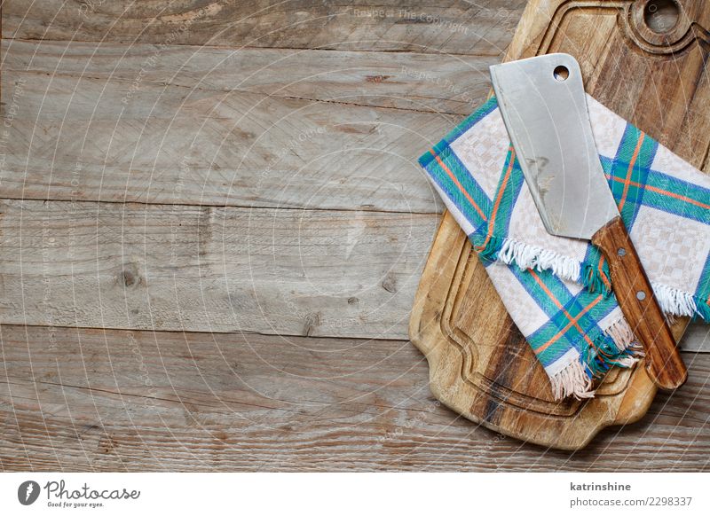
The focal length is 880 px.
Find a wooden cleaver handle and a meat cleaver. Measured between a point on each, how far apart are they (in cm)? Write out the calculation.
Wooden cleaver handle: pixel (640, 305), depth ≈ 71.3 cm
Meat cleaver: pixel (579, 189), depth ≈ 71.5 cm
Offset across the image ≈ 10.6 cm
Depth offset = 71.5 − 71.3 = 0.2 cm
Distance = √(offset across the image² + depth offset²) = √(10.6² + 0.2²) = 10.6 cm
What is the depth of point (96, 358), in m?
0.780
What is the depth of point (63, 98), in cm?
76.9
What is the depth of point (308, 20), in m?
0.759
